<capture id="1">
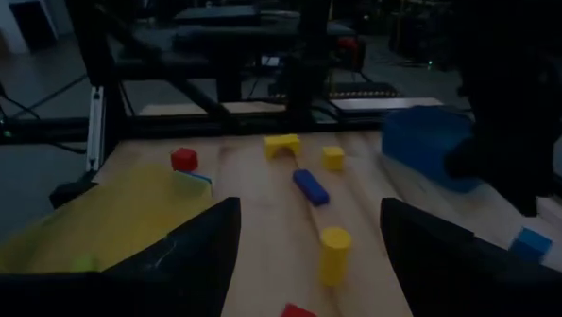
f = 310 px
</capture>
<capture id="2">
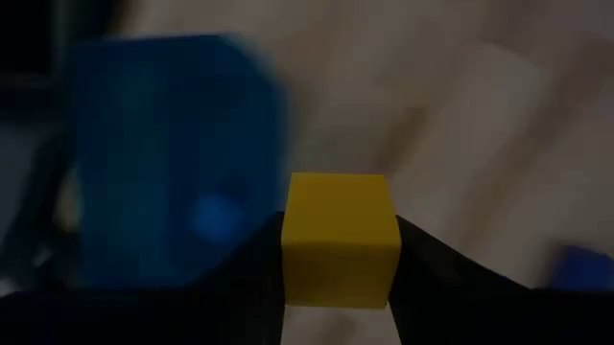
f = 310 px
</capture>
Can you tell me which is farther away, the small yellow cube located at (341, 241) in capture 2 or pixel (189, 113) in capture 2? pixel (189, 113) in capture 2
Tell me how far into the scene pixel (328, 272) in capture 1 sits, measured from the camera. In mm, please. 315 mm
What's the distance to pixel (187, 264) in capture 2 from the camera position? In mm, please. 242 mm
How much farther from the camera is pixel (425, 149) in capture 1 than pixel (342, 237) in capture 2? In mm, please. 407 mm
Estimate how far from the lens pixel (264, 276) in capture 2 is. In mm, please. 65 mm
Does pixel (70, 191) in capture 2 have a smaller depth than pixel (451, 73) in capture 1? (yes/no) yes
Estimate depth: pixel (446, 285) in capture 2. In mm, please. 61 mm
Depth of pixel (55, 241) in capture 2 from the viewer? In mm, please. 282 mm
